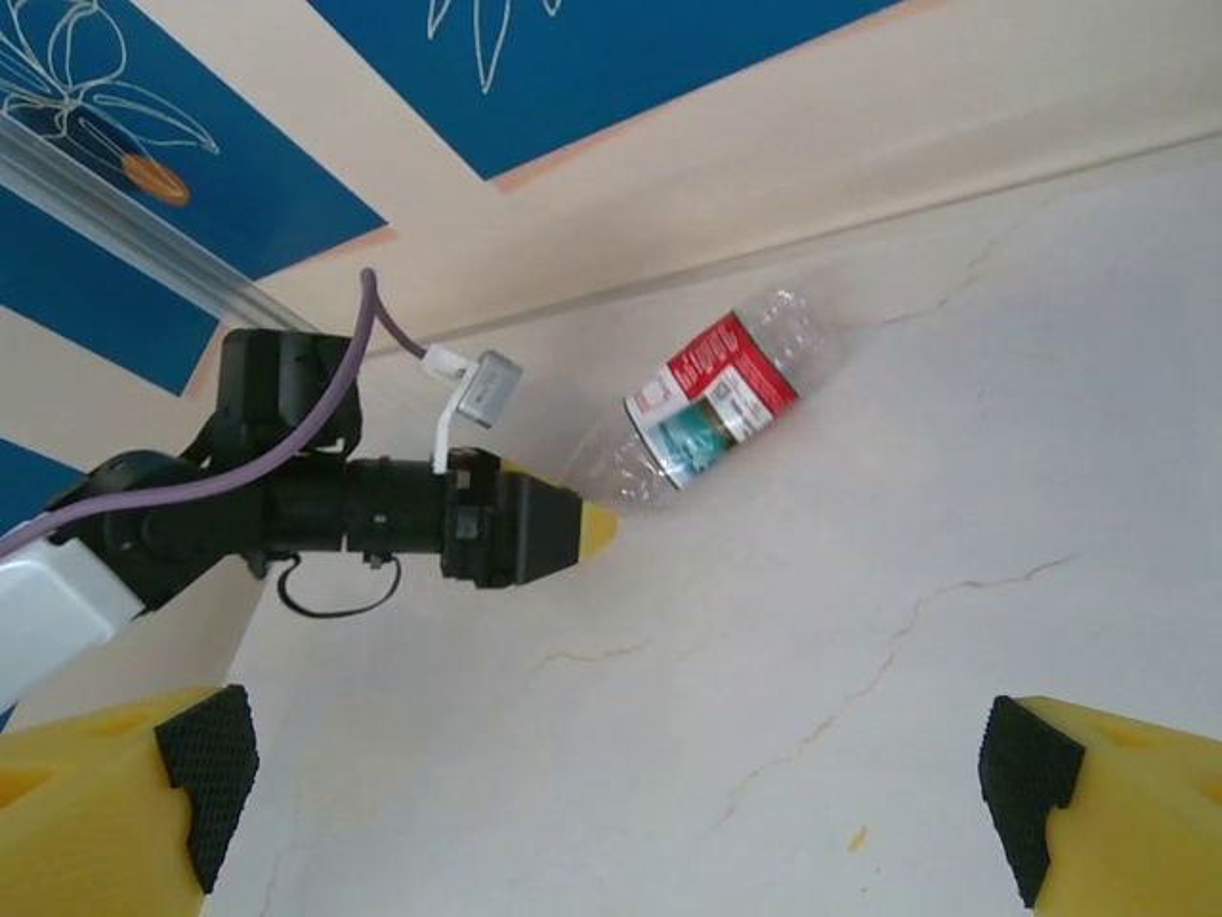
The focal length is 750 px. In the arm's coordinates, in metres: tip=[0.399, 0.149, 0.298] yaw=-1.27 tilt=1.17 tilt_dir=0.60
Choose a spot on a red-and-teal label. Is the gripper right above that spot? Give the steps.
Red-and-teal label: pixel (713, 407)
Going straight down, the gripper lands at: (1040, 896)
Error right in the picture ≈ -0.096 m
Error up in the picture ≈ 0.249 m
Picture right, in the arm's axes = (cos(yaw), sin(yaw)) = (cos(-1.27), sin(-1.27)) = (0.296, -0.955)
Picture up, in the arm's axes = (-sin(yaw), cos(yaw)) = (0.955, 0.296)
Move = error right * picture right + error up * picture up = -0.096 * (0.296, -0.955) + 0.249 * (0.955, 0.296) = (0.209, 0.165) m
Target = tip + move = (0.399, 0.149) + (0.209, 0.165) = (0.608, 0.314) m
Distance to move = sqrt(0.209^2 + 0.165^2) = 0.266 m
Lined up (within 0.02 m)? 0.266 >= 0.02, so no
